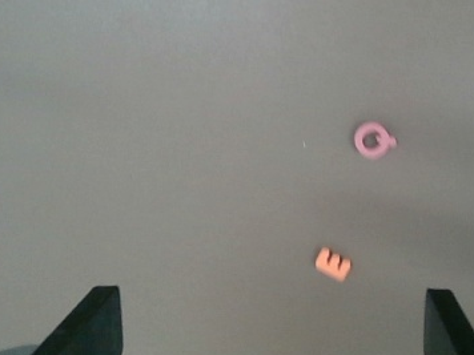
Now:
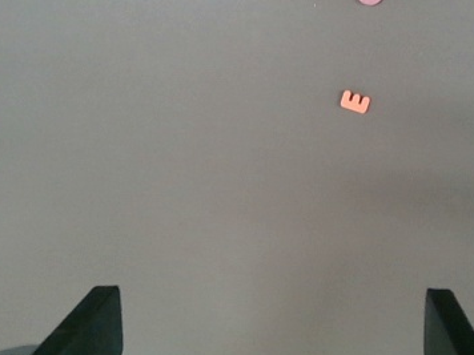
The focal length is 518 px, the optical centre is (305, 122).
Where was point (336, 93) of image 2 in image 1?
[312, 249]
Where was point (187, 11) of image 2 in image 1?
[153, 125]
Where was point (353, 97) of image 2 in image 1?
[331, 258]
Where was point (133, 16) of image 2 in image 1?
[90, 120]
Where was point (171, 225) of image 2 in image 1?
out of view
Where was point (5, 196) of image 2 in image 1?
out of view
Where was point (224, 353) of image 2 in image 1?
out of view
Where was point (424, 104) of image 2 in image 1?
[414, 280]
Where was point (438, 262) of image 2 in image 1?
out of view
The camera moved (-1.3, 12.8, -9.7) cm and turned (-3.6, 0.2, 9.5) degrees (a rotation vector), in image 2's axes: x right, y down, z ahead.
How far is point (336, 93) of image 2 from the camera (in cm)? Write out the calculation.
In image 1: (312, 249)
Lens distortion: small
With the camera's turn undone = (312, 249) rotated by (3.6, -0.2, -9.5) degrees = (328, 212)
Shift in y = 212 - 93 = 119 px
Pixels from centre = 212 - 122 = 90 px
Depth = (focal length * move down - pixels from centre * move ahead) / shift = (518 * 12.8 - 90 * (-9.7)) / 119 = (6630.4 - (-873)) / 119 = 7503.4 / 119 = 63.1 cm
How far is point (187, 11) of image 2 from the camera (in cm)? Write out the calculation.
In image 1: (153, 125)
Lens distortion: small
With the camera's turn undone = (153, 125) rotated by (3.6, -0.2, -9.5) degrees = (151, 118)
Shift in y = 118 - 11 = 107 px
Pixels from centre = 118 - 122 = -4 px
Depth = (focal length * move down - pixels from centre * move ahead) / shift = (518 * 12.8 - (-4) * (-9.7)) / 107 = (6630.4 - 38.8) / 107 = 6591.6 / 107 = 61.6 cm
